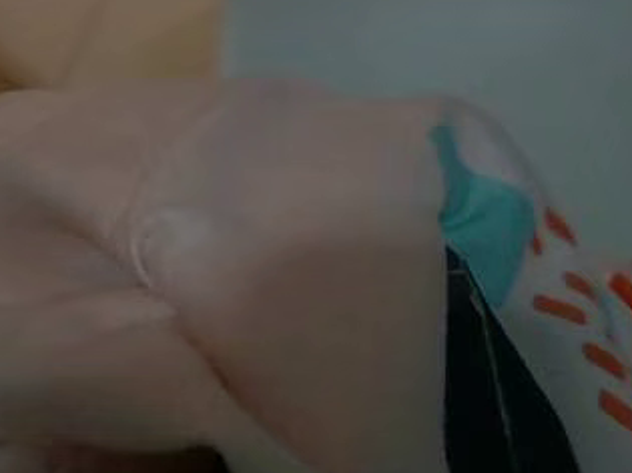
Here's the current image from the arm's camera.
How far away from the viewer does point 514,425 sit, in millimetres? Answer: About 67 mm
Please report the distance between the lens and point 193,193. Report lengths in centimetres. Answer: About 9.1 cm
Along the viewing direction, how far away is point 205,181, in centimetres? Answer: About 9.3 cm
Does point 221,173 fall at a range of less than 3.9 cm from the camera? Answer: Nope
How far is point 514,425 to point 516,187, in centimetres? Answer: About 4.9 cm
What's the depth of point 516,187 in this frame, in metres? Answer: About 0.110 m
